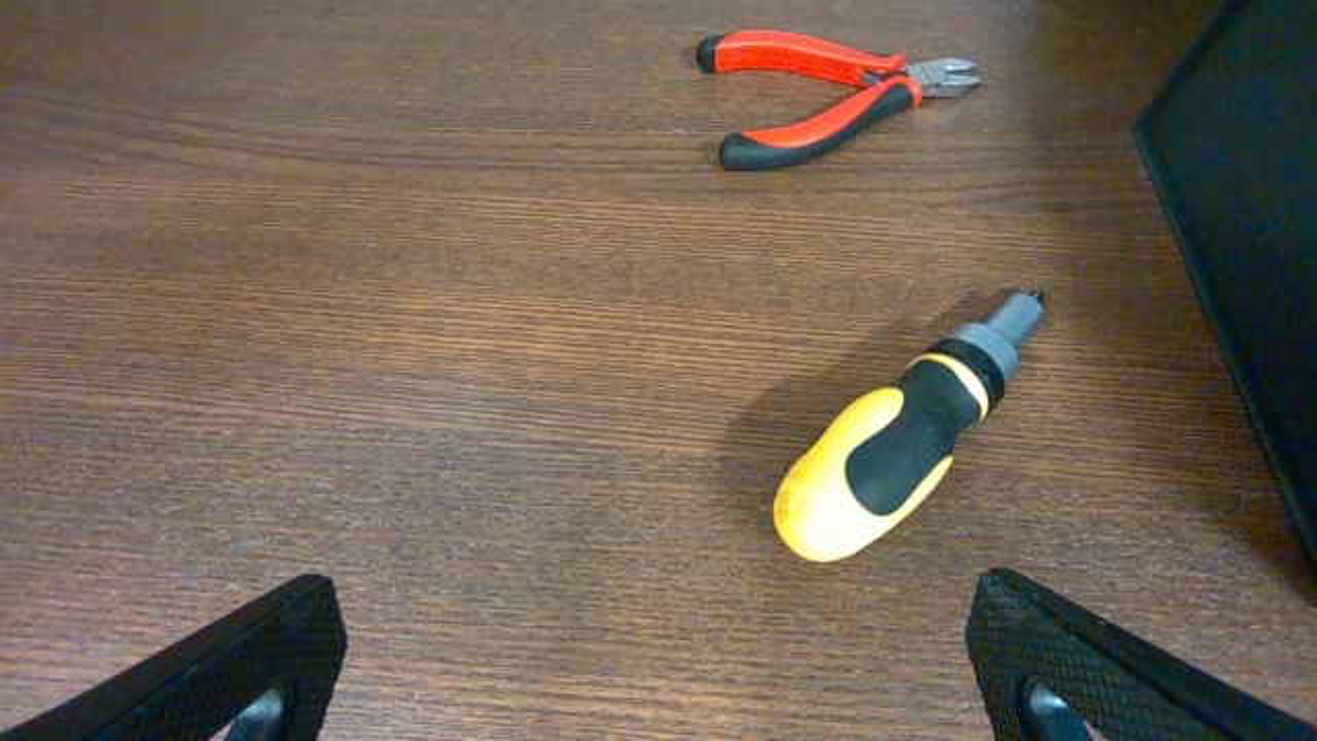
Moving at the same steady speed straight from the camera, which could the gripper reach first, the screwdriver @ x=875, y=464 or the pliers @ x=898, y=83?
1. the pliers 2. the screwdriver
2. the screwdriver
With +z pointing forward from the camera, does the pliers @ x=898, y=83 have the greater z coordinate compared with the screwdriver @ x=875, y=464?
1. no 2. yes
2. yes
If objects were handed over in order from the top of the image to the bottom, which of the pliers @ x=898, y=83 or the screwdriver @ x=875, y=464 would be handed over last?
1. the screwdriver 2. the pliers
1. the screwdriver
